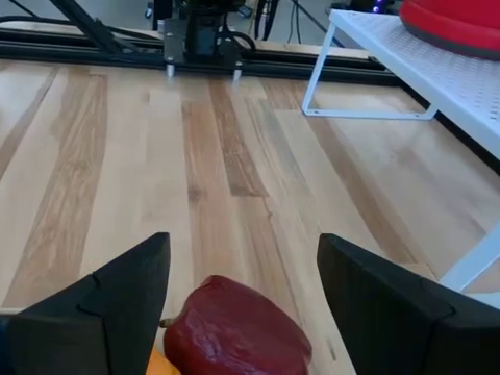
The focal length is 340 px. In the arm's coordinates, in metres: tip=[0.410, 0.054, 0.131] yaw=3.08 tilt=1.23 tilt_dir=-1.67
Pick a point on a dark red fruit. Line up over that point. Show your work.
Dark red fruit: at (235, 323)
Spot straight below the gripper: (214, 368)
Offset right in the image ≈ 0.012 m
Offset up in the image ≈ 0.023 m
Image right, in the arm's axes = (cos(yaw), sin(yaw)) = (cos(3.08), sin(3.08)) = (-0.998, 0.062)
Image up, in the arm's axes = (-sin(yaw), cos(yaw)) = (-0.062, -0.998)
Move = offset right × image right + offset up × image up = 0.012 × (-0.998, 0.062) + 0.023 × (-0.062, -0.998) = (-0.013, -0.022) m
Goal = tip + move = (0.410, 0.054) + (-0.013, -0.022) = (0.397, 0.032) m
Length of the move = √((-0.013)² + (-0.022)²) = 0.026 m
Lined up already (within 0.02 m)? 0.026 ≥ 0.02, so no
